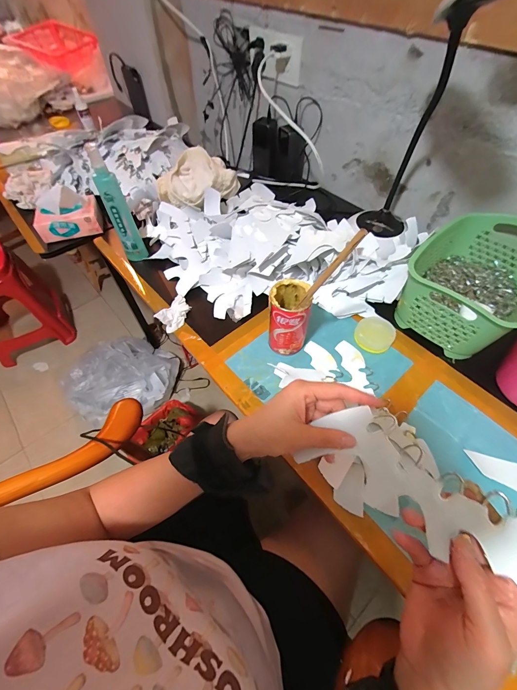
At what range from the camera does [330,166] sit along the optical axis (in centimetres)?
76.9

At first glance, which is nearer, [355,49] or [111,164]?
[355,49]

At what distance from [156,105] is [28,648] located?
123.5cm

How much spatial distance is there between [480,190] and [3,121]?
139.9 centimetres

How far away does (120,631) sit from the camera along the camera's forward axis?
0.647ft

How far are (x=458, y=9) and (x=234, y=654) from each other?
2.193 feet

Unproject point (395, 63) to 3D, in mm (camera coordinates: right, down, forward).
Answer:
(246, -502, 530)

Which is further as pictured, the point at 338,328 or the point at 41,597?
the point at 338,328

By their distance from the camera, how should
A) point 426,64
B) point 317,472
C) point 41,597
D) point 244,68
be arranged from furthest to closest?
point 244,68 → point 426,64 → point 317,472 → point 41,597

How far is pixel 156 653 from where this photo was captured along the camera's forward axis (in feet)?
0.654

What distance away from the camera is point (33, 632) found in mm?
167

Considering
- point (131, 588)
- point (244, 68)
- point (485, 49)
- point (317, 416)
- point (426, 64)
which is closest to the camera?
point (131, 588)

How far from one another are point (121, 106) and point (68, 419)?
1.214 meters

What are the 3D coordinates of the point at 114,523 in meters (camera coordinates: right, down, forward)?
(-0.161, 0.200, 0.317)

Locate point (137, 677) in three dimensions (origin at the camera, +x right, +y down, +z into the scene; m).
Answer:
(-0.079, 0.217, 0.182)

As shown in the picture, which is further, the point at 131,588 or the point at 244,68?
the point at 244,68

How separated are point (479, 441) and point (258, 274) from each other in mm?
448

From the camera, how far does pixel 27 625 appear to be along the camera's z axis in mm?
168

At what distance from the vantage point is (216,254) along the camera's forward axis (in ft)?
1.933

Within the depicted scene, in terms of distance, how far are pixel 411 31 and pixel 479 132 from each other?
19.1cm

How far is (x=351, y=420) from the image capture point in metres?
0.288

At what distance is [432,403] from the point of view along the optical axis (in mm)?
456

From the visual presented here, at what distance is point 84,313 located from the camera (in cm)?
147.9
